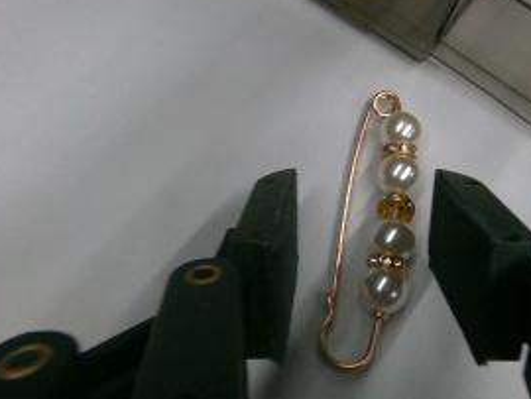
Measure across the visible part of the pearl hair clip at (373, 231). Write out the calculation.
Actual size ≈ 2.0 cm
Endpoints: (338, 225), (414, 238)
Size in the image = √((414 - 338)² + (238 - 225)²) = 77 px
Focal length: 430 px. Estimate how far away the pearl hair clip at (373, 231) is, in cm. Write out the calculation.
Depth = focal length × actual size / size in the image = 430 × 2.0 / 77 = 11.2 cm
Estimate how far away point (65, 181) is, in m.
0.115
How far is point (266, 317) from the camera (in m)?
0.069
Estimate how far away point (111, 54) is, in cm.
12.9
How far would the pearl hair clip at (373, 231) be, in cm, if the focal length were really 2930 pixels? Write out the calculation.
Depth = focal length × actual size / size in the image = 2930 × 2.0 / 77 = 76.1 cm
